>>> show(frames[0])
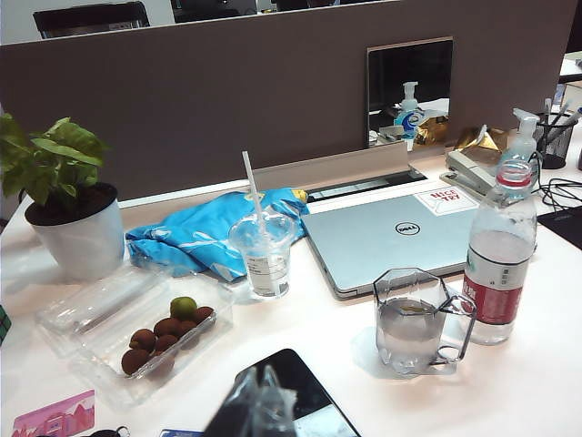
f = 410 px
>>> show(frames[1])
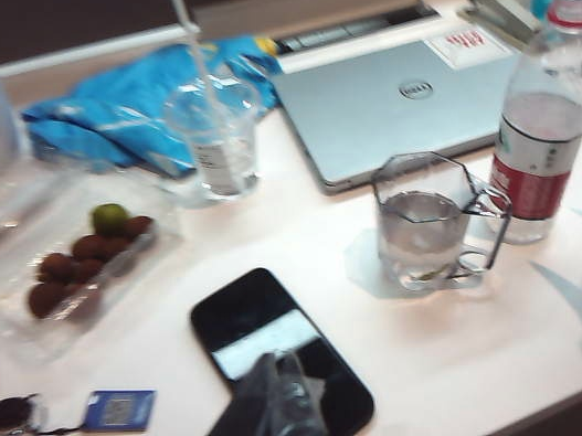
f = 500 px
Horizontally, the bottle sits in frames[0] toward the right.
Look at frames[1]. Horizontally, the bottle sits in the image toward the right.
